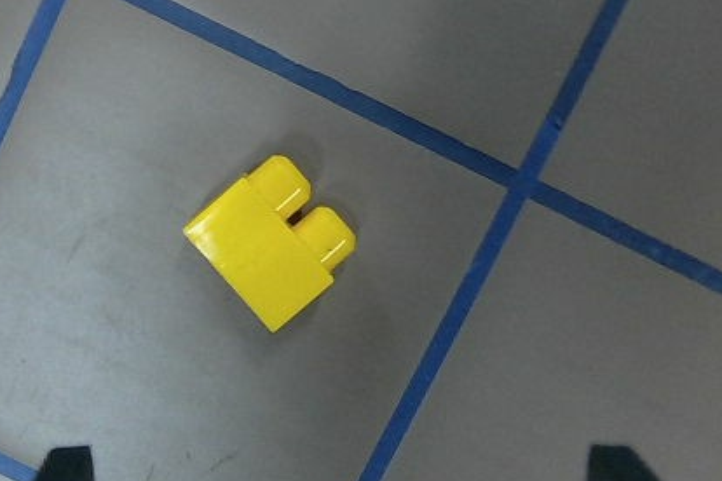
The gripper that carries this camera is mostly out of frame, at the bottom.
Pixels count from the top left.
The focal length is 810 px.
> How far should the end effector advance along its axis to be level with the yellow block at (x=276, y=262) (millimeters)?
204 millimeters.
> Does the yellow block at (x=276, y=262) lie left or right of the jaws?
Left.
